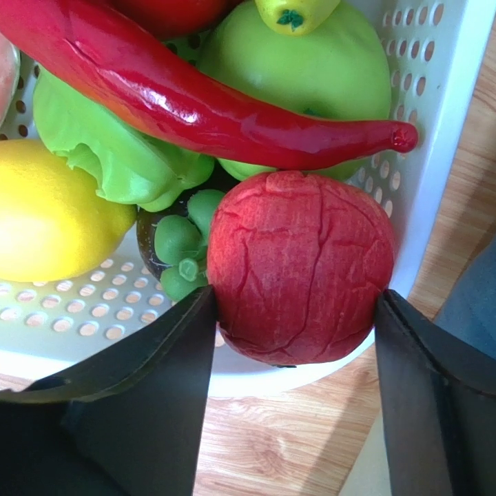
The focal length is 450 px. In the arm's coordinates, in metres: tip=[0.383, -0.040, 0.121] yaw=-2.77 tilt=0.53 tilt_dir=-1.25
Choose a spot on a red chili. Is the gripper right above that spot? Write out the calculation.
Red chili: at (75, 35)
Going straight down, the gripper lands at: (289, 297)
Offset right in the image ≈ -0.056 m
Offset up in the image ≈ 0.081 m
Image right, in the arm's axes = (cos(yaw), sin(yaw)) = (cos(-2.77), sin(-2.77)) = (-0.932, -0.363)
Image up, in the arm's axes = (-sin(yaw), cos(yaw)) = (0.363, -0.932)
Move = offset right × image right + offset up × image up = -0.056 × (-0.932, -0.363) + 0.081 × (0.363, -0.932) = (0.082, -0.055) m
Target = tip + move = (0.383, -0.040) + (0.082, -0.055) = (0.465, -0.095) m
Distance to move = √(0.082² + (-0.055)²) = 0.099 m
Lined up (within 0.02 m)? 0.099 ≥ 0.02, so no
